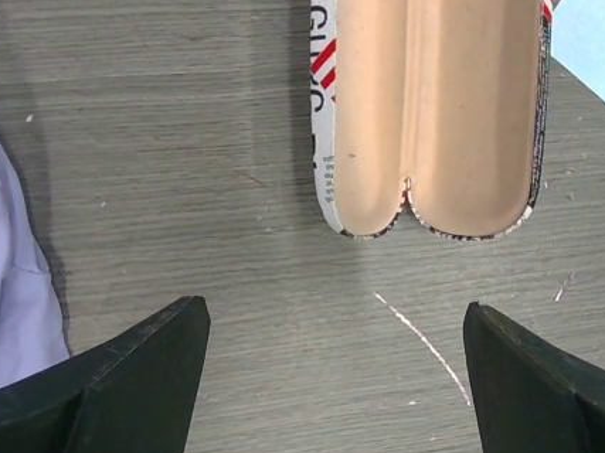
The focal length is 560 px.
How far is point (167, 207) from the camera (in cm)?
24.6
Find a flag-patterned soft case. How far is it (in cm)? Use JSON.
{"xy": [431, 9], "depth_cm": 25.2}
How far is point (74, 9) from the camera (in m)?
0.229
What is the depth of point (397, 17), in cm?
24.9
